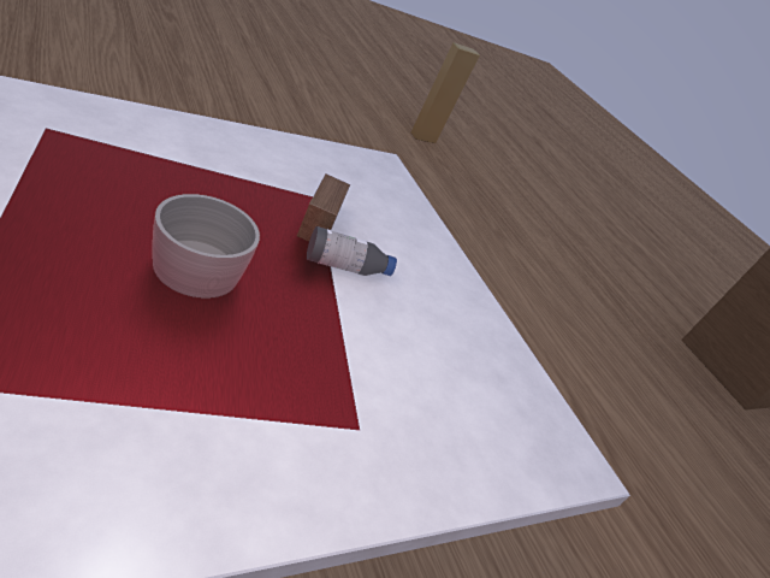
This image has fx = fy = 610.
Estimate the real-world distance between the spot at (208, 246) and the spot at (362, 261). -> 215 millimeters
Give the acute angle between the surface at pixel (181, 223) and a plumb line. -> 8 deg
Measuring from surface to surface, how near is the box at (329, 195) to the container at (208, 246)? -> 127 millimeters
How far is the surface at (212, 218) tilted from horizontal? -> 84 deg
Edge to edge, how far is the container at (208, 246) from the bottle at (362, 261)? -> 102 millimeters
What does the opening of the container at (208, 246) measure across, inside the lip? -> 114 millimeters
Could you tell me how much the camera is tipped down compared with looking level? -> 34 deg
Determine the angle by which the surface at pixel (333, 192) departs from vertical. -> 90 deg
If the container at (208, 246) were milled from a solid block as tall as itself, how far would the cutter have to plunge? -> 65 millimeters
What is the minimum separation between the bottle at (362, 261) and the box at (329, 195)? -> 8 millimeters
